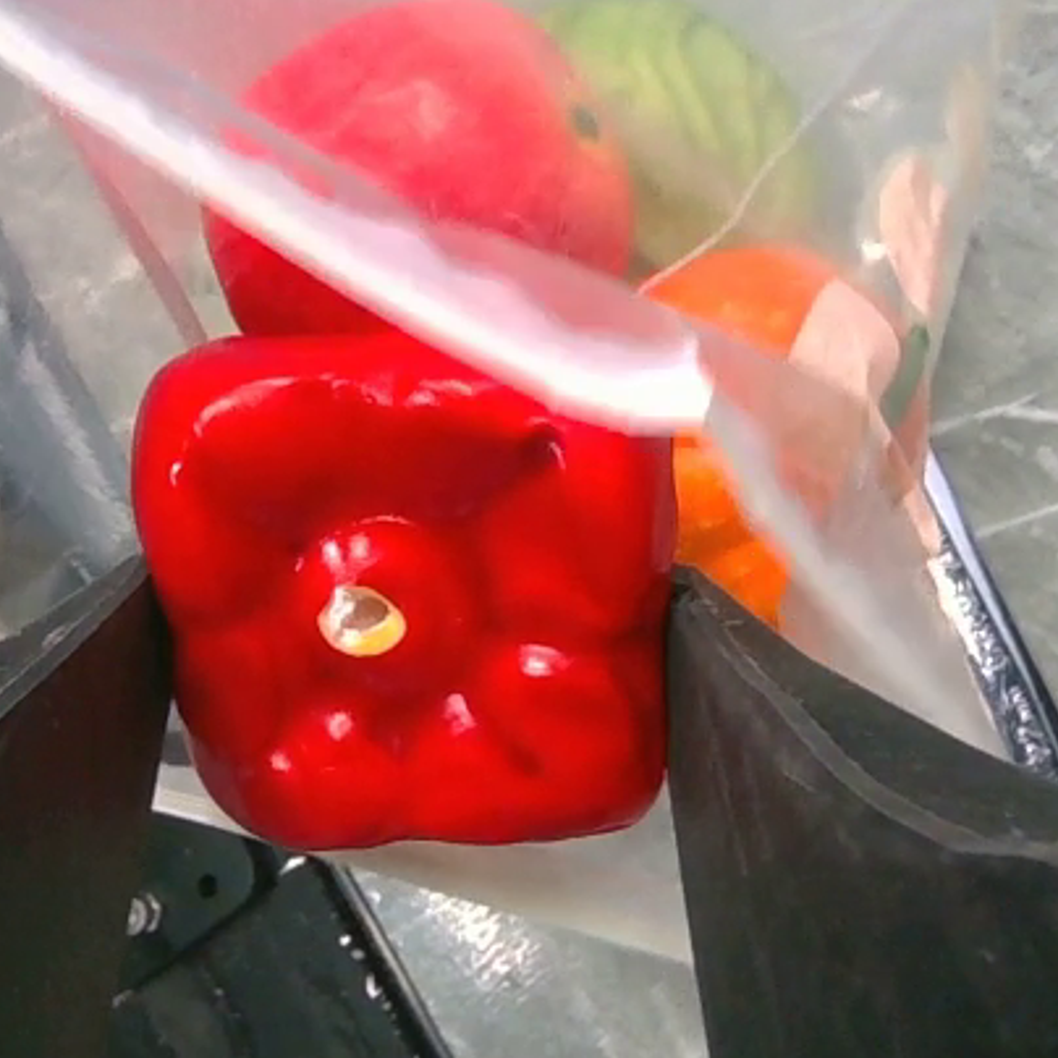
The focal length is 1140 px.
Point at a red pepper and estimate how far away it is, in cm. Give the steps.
Location: (404, 532)
Edge pixels: (160, 596), (665, 584)
Apparent size = √((665 − 160)² + (596 − 584)²) = 505 px
Actual size ≈ 5.4 cm
Distance = focal length × actual size ÷ apparent size = 1140 × 5.4 ÷ 505 = 12.2 cm
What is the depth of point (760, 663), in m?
0.105
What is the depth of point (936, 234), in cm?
31.7
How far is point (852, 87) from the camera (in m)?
0.334
